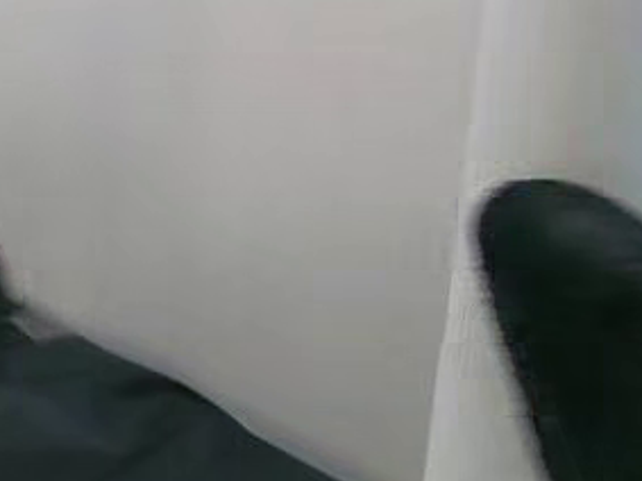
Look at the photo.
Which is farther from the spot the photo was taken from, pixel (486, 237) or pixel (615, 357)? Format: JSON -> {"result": "pixel (486, 237)"}
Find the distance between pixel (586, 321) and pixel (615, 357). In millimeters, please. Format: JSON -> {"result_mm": 5}
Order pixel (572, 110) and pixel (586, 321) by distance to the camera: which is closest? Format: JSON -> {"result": "pixel (586, 321)"}
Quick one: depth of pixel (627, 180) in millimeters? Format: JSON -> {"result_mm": 109}
